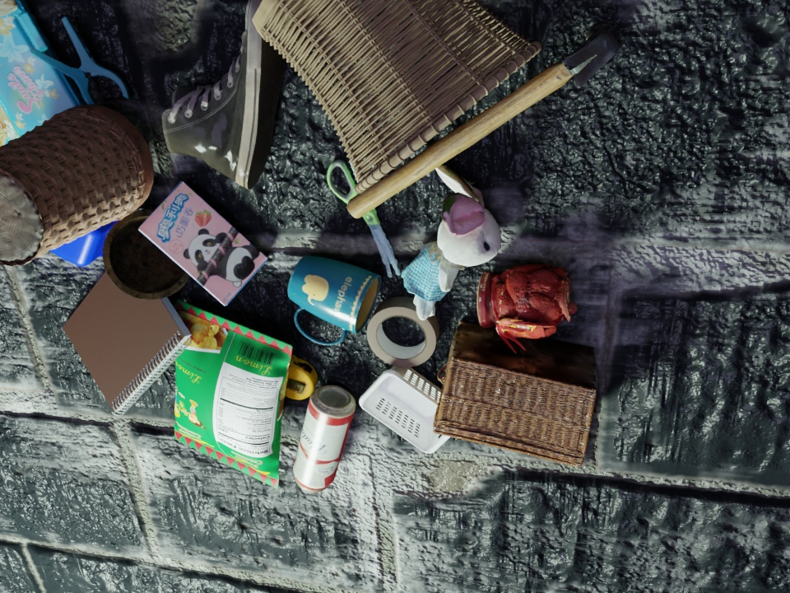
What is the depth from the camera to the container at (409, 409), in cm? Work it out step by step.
Edge pixels: (371, 384), (448, 438)
Actual span parallel to the image plane: about 13.1 cm
Span in the image = sqrt((448 - 371)^2 + (438 - 384)^2) = 94 px
Focal length: about 760 px
Distance = focal length * actual span / span in the image = 760 * 13.1 / 94 = 105.9 cm
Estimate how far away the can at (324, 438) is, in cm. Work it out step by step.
Edge pixels: (338, 385), (307, 490)
Actual span parallel to the image plane: about 16.2 cm
Span in the image = sqrt((338 - 307)^2 + (490 - 385)^2) = 109 px
Distance = focal length * actual span / span in the image = 760 * 16.2 / 109 = 113.0 cm
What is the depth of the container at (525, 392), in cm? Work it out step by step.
Edge pixels: (440, 379), (594, 410)
Actual span parallel to the image plane: about 19.8 cm
Span in the image = sqrt((594 - 440)^2 + (410 - 379)^2) = 157 px
Distance = focal length * actual span / span in the image = 760 * 19.8 / 157 = 95.8 cm
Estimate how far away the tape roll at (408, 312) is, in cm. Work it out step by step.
Edge pixels: (366, 331), (439, 331)
Actual span parallel to the image plane: about 9.8 cm
Span in the image = 439 - 366 = 73 px
Distance = focal length * actual span / span in the image = 760 * 9.8 / 73 = 102.0 cm
